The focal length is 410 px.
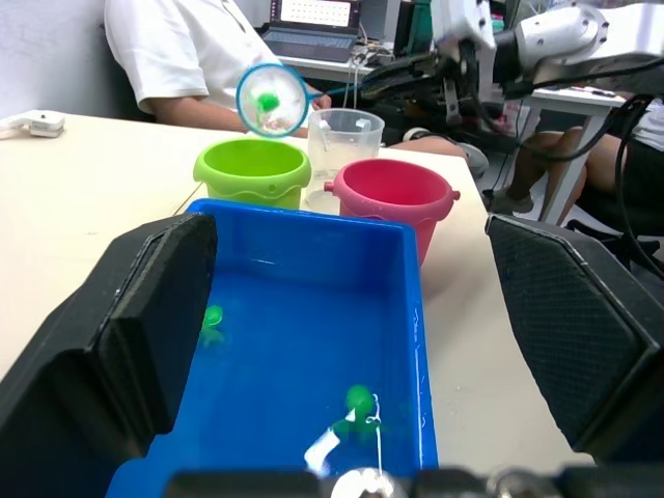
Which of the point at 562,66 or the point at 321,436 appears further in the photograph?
the point at 562,66

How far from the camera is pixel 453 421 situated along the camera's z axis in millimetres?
260

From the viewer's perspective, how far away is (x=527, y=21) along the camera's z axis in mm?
334

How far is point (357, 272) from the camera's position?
346 mm

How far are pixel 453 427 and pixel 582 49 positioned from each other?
30.8cm

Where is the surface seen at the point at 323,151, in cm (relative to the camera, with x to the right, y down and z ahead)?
(-0.8, -10.1, 42.6)

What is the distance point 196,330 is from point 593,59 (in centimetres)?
37.8

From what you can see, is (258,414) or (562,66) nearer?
(258,414)

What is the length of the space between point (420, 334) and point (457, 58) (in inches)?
9.42

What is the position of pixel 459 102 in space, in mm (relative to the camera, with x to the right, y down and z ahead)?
(113, -129, 357)

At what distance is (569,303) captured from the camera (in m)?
0.068

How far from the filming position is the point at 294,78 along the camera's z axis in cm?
44.2

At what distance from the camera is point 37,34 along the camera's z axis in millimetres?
724

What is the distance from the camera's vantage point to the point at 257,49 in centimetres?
104.1

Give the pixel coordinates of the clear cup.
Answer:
(346, 140)

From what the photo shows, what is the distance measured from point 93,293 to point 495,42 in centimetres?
36.8

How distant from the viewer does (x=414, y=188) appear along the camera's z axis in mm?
385

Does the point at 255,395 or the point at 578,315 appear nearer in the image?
the point at 578,315
